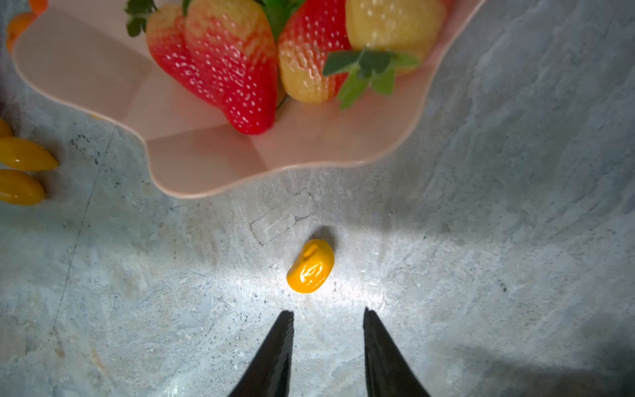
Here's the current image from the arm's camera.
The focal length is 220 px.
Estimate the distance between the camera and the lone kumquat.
The depth is 148 millimetres.
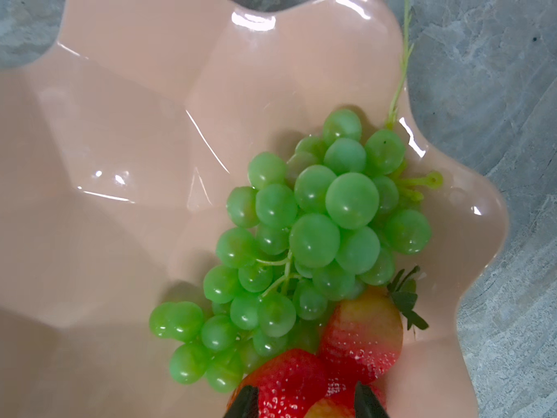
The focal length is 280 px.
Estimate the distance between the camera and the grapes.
The depth is 97 millimetres.
